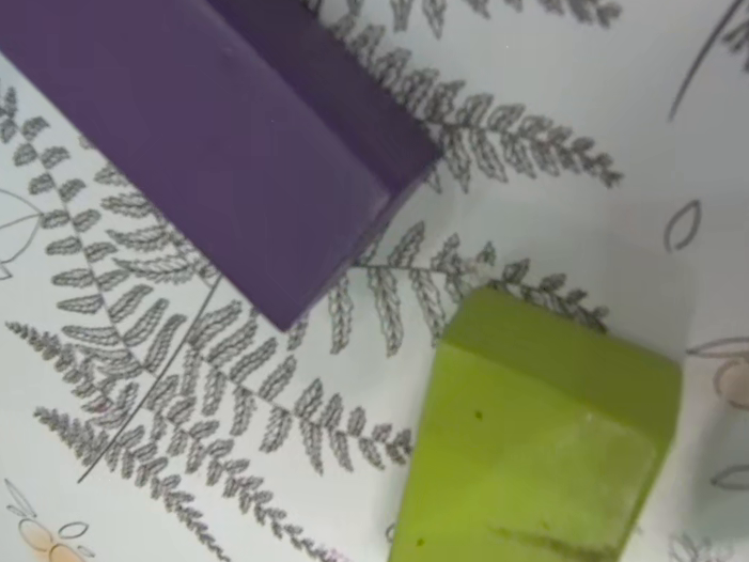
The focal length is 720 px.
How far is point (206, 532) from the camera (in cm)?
14.1
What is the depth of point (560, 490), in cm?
9.0
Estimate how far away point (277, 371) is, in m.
0.12
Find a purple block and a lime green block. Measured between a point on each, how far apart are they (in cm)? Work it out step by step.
Purple block: pixel (177, 55), depth ≈ 8.3 cm
Lime green block: pixel (527, 511), depth ≈ 9.3 cm
Offset across the image ≈ 6.7 cm
Depth offset = 9.3 - 8.3 = 1.0 cm
Straight-line distance = √(offset across the image² + depth offset²) = √(6.7² + 1.0²) = 6.8 cm
